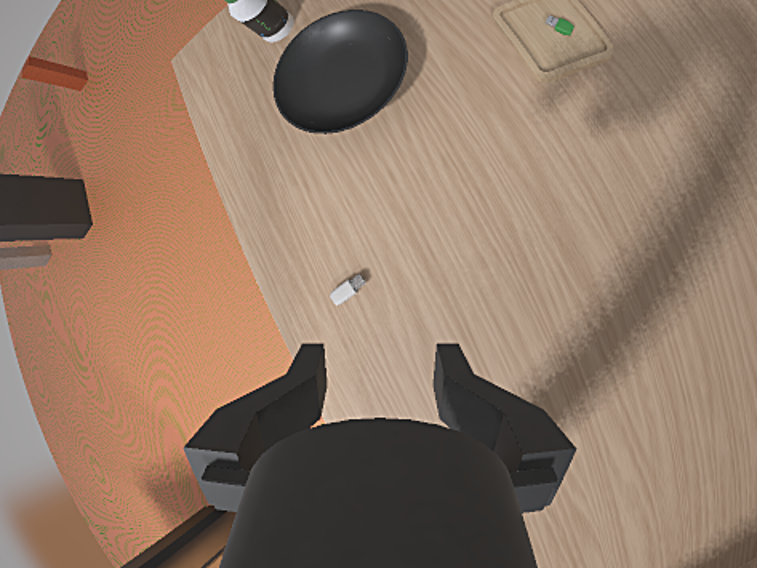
[request] The bowl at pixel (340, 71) is to the right of the end effector, true? Write 1 for yes and 0 for no.
[reply] 0
[request] I need to point straight at the plug at pixel (560, 24). How much left/right, how much up/down, in m?
[reply] right: 0.191 meters, up: 0.247 meters
[request] Gripper tips nearest to the bottle or the plug at pixel (348, 290)?
[reply] the plug
